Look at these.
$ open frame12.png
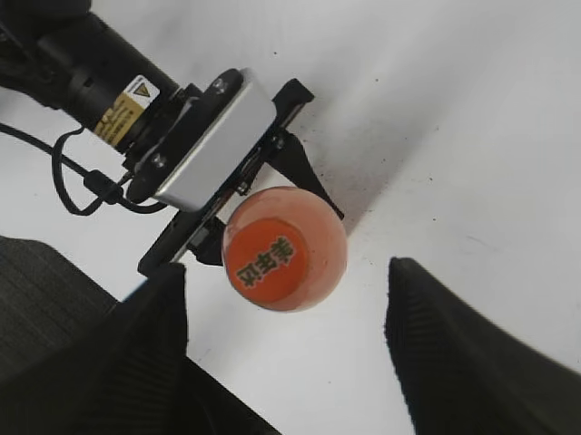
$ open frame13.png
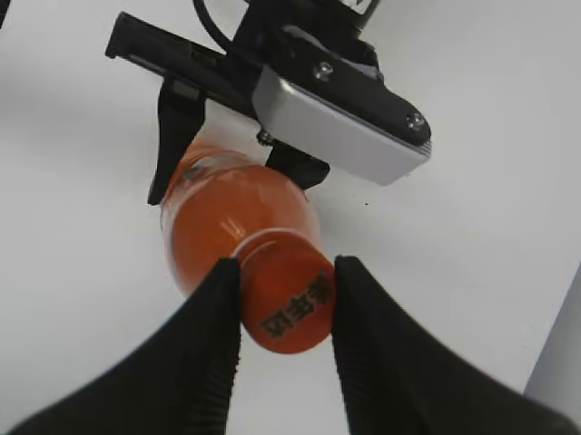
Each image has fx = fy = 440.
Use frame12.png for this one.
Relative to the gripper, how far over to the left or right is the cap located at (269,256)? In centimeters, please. 0.6 cm to the left.
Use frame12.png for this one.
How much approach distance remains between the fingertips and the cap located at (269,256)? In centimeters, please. That'd be 3.2 cm.
